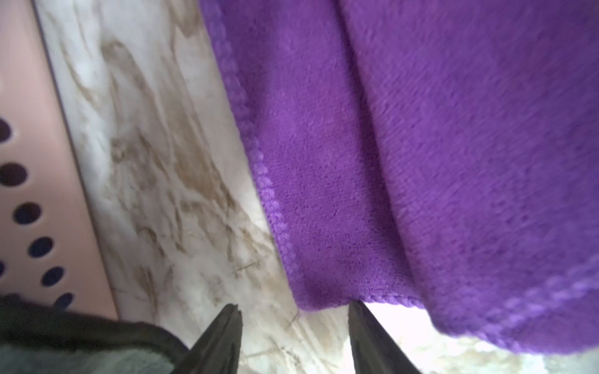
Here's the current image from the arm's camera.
Check: the spot at pixel x=259, y=165 nearer than 20 cm to camera? Yes
Can you tell how far the spot at pixel x=180, y=238 is from the camera (centimeters)? No need to be exact. Tell me briefly. From where the picture was taken, the spot at pixel x=180, y=238 is about 10 cm away.
What distance separates the spot at pixel x=206, y=295 from the camera (centimeters)? No need to be exact. Tell me briefly. The spot at pixel x=206, y=295 appears at a camera distance of 11 cm.
Give me the range from the camera to the spot at pixel x=439, y=343. Measure in centimeters. No need to be exact. Tell me briefly. The camera is separated from the spot at pixel x=439, y=343 by 9 cm.
Report the depth value at the spot at pixel x=390, y=342. Measure in centimeters. No need to be exact. Tell me briefly. The distance from the camera to the spot at pixel x=390, y=342 is 7 cm.
The spot at pixel x=102, y=27 — depth (centimeters)? No need to be exact. Tell me briefly. The distance between the lens and the spot at pixel x=102, y=27 is 7 cm.
